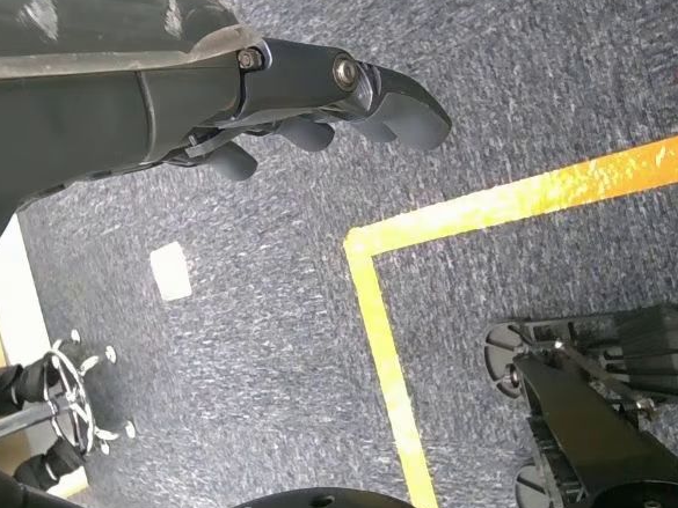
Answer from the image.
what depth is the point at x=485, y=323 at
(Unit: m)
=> Approximately 0.631 m.
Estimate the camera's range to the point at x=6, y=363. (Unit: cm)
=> The point at x=6, y=363 sits about 139.2 cm away.
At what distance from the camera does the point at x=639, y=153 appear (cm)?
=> It's roughly 51.3 cm from the lens.
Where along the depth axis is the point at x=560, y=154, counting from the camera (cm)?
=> 55.2 cm or so.
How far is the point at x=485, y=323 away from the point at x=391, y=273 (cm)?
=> Around 13.5 cm, point to point.
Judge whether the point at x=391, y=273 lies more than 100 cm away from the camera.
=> No.
